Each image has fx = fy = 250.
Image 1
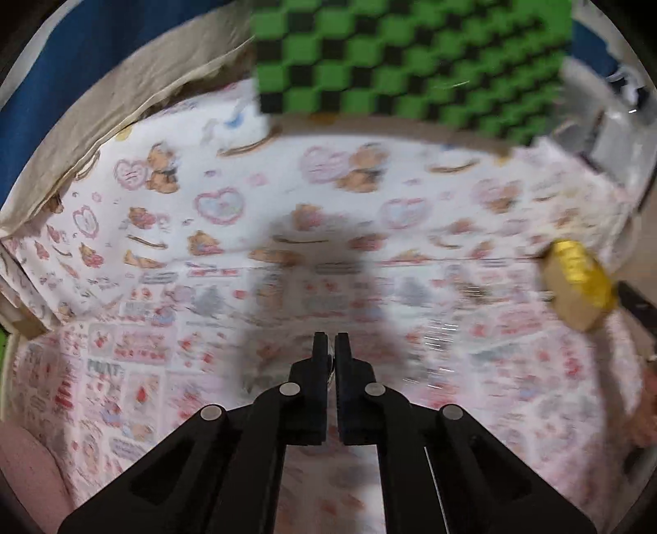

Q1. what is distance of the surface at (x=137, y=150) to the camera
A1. Approximately 5.3 in.

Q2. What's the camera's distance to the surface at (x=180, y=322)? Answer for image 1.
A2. Approximately 8.3 in.

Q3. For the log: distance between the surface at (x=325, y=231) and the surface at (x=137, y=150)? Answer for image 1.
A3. Approximately 6.9 in.

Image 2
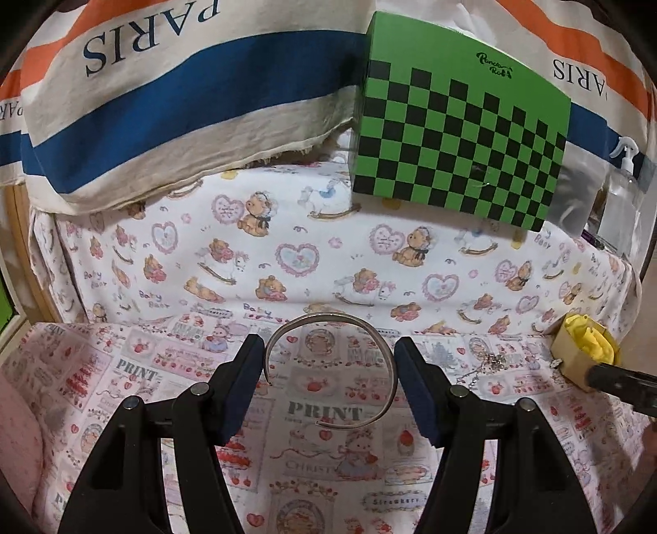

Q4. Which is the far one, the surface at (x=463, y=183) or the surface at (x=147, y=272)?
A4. The surface at (x=147, y=272).

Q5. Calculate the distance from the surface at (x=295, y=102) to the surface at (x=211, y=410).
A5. Approximately 8.4 in.

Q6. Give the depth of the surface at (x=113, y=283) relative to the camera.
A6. Approximately 9.9 in.

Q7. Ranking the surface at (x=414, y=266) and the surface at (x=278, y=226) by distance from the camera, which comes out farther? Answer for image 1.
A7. The surface at (x=414, y=266).

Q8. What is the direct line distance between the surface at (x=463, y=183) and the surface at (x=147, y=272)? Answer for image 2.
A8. Approximately 12.1 in.

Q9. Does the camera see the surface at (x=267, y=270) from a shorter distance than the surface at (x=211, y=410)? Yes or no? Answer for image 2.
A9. No.

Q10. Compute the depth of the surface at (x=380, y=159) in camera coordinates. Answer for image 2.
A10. Approximately 5.8 in.

